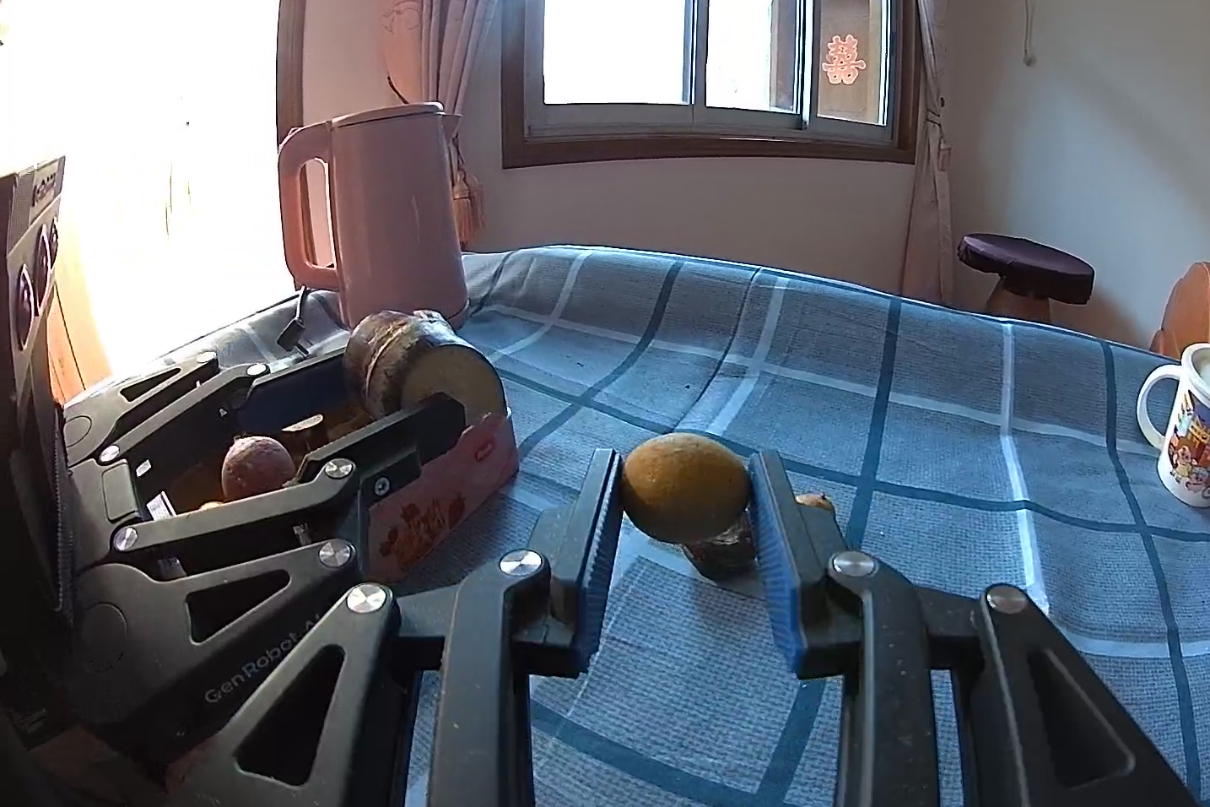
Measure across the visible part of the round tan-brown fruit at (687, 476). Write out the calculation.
Real span: about 2.4 cm
Endpoints: (676, 543), (694, 435)
Apparent span = sqrt((694 - 676)^2 + (543 - 435)^2) = 109 px
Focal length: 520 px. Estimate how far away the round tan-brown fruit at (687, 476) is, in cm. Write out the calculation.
Depth = focal length * real span / apparent span = 520 * 2.4 / 109 = 11.4 cm
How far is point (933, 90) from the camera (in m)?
1.98
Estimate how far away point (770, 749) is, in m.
0.14
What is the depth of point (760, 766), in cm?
13.7
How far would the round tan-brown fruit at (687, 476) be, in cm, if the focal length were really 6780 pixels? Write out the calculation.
Depth = focal length * real span / apparent span = 6780 * 2.4 / 109 = 149.3 cm
